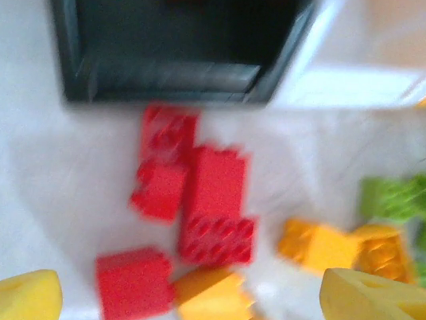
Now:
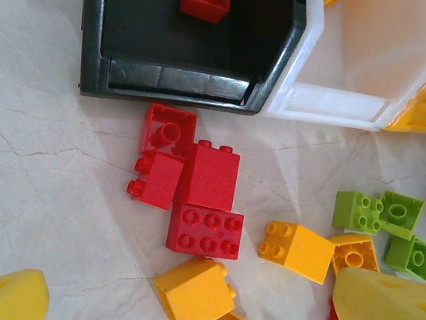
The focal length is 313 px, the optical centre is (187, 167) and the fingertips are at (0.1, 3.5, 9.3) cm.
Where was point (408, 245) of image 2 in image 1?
out of view
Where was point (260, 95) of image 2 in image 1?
[267, 86]
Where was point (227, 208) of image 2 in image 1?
[238, 213]
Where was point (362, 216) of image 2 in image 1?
[389, 206]
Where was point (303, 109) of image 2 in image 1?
[318, 95]
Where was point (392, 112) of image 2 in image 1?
[423, 88]
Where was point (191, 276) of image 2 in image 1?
[201, 290]
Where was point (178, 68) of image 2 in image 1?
[172, 66]
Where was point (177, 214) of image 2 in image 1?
[184, 224]
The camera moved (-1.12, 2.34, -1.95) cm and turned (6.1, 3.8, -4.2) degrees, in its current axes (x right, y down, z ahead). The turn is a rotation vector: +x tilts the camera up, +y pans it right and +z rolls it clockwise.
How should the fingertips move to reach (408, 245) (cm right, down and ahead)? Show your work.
Match in image 1: out of view, so can't triangulate
Depth ~ 27.3 cm
Right of the camera ~ 19.6 cm
Down from the camera ~ 6.9 cm
From the fingertips = (right, down, depth) - fingertips = (19.6, 6.9, 27.3) - (0.1, 3.5, 9.3) = (19.5, 3.4, 18.0) cm
Is that point where the fingertips would close? no
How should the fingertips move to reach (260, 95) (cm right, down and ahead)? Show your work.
Match in image 1: (267, 86)
Lens distortion: small
With the camera's turn undone = (267, 86) rotated by (-6.1, -3.8, 4.2) degrees = (248, 127)
Parallax in y = 127 - 95 = 32 px
Pixels from centre = 127 - 167 = -40 px
Depth = (focal length * move down - pixels from centre * move ahead) / parallax = (313 * 2.34 - (-40) * (-1.95)) / 32 = (732.42 - 78) / 32 = 654.42 / 32 = 20.5 cm
Right of the camera = (x - centre x) * depth / focal length = (260 - 187) * 20.5 / 313 = 4.8 cm
Down from the camera = (y - centre y) * depth / focal length = (95 - 167) * 20.5 / 313 = -4.7 cm
From the fingertips = (right, down, depth) - fingertips = (4.8, -4.7, 20.5) - (0.1, 3.5, 9.3) = (4.7, -8.2, 11.2) cm
Is that point where the fingertips would close? no
